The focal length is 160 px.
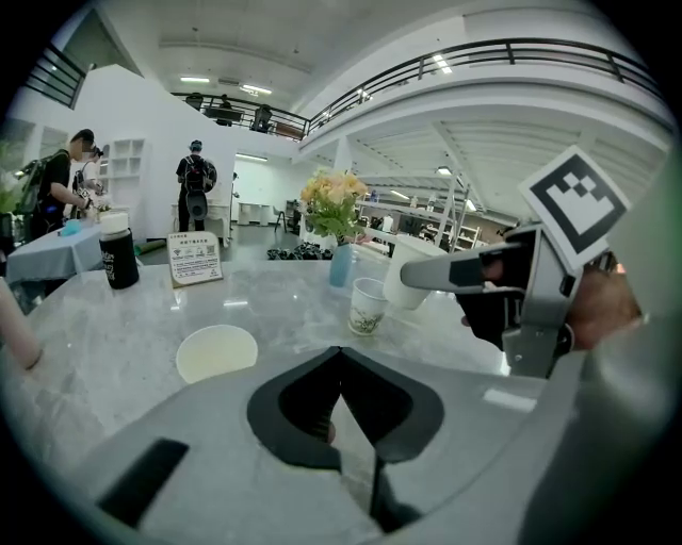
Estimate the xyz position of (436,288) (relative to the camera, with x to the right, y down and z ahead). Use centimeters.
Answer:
(8.0, 1.8, 12.3)

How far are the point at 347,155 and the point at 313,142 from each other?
1562 mm

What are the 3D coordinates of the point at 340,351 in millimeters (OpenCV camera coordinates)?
(0, 55, 96)

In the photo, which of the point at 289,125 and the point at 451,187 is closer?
the point at 451,187

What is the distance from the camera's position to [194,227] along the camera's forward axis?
2028mm

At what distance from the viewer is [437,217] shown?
150.2cm

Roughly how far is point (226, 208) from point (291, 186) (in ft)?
9.479

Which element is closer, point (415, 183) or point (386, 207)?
point (386, 207)

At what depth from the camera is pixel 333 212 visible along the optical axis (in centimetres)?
35.2

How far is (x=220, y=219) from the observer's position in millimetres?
2437

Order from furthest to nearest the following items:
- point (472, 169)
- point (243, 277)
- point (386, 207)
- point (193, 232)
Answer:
point (472, 169) → point (386, 207) → point (243, 277) → point (193, 232)

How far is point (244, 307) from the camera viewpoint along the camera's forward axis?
27.8cm

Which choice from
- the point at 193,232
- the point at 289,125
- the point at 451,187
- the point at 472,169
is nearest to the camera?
the point at 193,232

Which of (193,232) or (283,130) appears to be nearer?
(193,232)

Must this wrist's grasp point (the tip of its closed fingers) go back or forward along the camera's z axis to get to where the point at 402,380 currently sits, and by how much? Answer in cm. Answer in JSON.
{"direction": "back", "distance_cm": 4.8}

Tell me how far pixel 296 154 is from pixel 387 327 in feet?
17.571

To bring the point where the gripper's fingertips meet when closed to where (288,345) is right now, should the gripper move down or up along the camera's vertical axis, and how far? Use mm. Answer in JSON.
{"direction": "down", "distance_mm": 66}

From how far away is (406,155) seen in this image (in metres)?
3.150

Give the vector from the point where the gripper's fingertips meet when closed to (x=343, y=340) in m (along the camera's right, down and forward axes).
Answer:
(-0.003, 0.071, 0.150)

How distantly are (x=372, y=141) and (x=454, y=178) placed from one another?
241.4 cm

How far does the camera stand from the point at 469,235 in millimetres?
4534

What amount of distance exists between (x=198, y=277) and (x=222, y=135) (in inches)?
140.90

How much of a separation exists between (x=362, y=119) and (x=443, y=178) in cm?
180.6

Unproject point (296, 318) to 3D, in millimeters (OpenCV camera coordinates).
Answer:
(-82, 96, 286)

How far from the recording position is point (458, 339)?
0.990 feet

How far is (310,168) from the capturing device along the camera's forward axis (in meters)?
4.939

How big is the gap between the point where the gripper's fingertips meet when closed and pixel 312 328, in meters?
0.181
